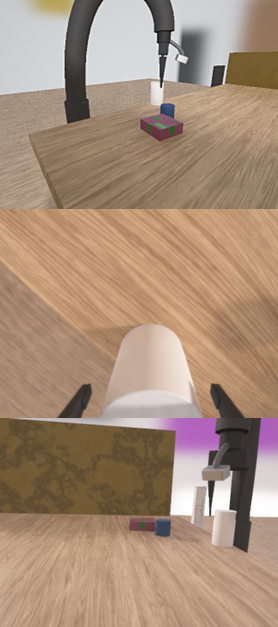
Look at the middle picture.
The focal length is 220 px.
[request] What's the depth of the cylinder seen at (151, 395) in this frame? Reply in plain English.
[reply] Maybe 8.9 cm.
[request] Find the depth of pixel (24, 243). Reply in plain English.
[reply] About 15.8 cm.
[request] Give me the range from the camera to pixel (276, 255). Reply in plain English.
[reply] Its depth is about 15.0 cm.
[request] I wonder if pixel (208, 402) is further away from the camera than pixel (103, 276). Reply YES or NO.
[reply] YES
[request] Tell me the distance between the camera and pixel (32, 273). Reply in plain English.
[reply] Its depth is about 16.5 cm.
